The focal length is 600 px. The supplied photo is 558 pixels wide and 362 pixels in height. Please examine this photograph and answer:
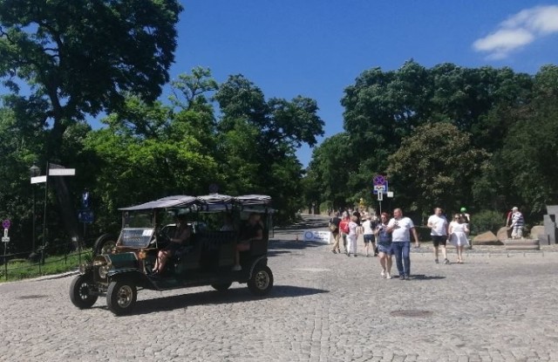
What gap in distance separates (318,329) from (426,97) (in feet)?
147

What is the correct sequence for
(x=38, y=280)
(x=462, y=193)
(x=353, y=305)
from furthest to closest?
(x=462, y=193), (x=38, y=280), (x=353, y=305)

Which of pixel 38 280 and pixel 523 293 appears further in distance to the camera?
pixel 38 280

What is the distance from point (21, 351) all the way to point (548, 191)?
106 ft

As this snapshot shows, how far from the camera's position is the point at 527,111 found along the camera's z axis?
4338 centimetres

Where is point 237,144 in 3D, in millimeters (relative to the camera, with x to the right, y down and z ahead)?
(-3139, -2776, 45656)

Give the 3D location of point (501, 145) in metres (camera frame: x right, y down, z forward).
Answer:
(17.42, -2.80, 47.09)

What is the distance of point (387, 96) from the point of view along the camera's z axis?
49.7m

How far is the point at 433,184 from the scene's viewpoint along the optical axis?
131 ft

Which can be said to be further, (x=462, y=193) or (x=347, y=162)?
(x=347, y=162)

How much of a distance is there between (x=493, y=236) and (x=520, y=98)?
2513 cm

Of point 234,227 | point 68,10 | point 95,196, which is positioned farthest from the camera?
point 95,196

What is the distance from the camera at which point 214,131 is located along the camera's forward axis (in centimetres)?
4659

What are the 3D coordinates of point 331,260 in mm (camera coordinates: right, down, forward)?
(2029, 3053, 23172)

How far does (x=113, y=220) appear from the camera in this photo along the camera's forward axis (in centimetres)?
3459

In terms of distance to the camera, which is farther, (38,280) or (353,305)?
(38,280)

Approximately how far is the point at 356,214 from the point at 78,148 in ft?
48.2

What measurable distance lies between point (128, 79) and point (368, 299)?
2312 cm

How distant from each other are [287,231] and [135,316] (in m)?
48.1

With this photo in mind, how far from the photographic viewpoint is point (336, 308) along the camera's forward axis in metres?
11.5

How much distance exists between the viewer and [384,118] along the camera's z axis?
1996 inches

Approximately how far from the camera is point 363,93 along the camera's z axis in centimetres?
5075

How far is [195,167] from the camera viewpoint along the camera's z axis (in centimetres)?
3073
